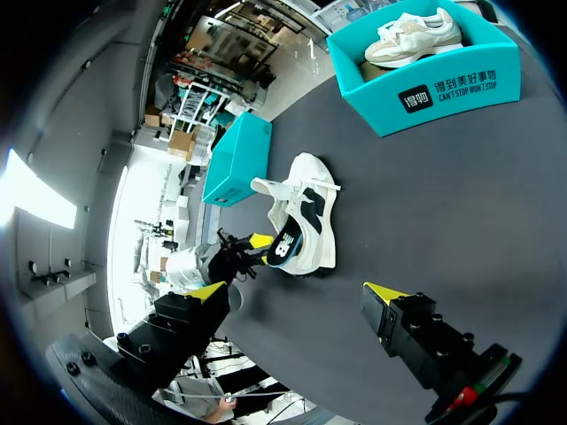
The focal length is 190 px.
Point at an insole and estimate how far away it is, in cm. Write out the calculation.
Pixel: (286, 245)
Edge pixels: (273, 266), (298, 226)
Size in the image = sqrt((298 - 273)**2 + (266 - 226)**2) = 47 px
Real size ~ 9.1 cm
Distance = focal length * real size / size in the image = 190 * 9.1 / 47 = 36.8 cm
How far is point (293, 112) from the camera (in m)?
0.603
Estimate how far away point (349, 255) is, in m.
0.355
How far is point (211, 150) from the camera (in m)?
1.549
